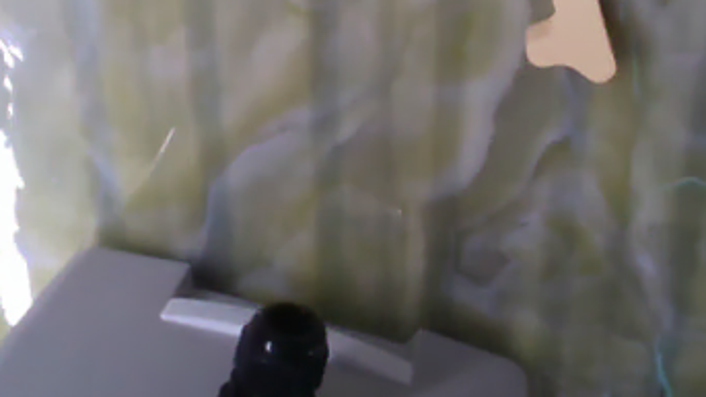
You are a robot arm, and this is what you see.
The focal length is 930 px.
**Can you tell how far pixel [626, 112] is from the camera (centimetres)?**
around 28.7cm

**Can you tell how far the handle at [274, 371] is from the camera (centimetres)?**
around 22.7cm

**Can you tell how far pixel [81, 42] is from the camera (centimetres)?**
around 30.7cm

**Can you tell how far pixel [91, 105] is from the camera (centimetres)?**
around 31.8cm

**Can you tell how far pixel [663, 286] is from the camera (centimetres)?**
around 31.5cm

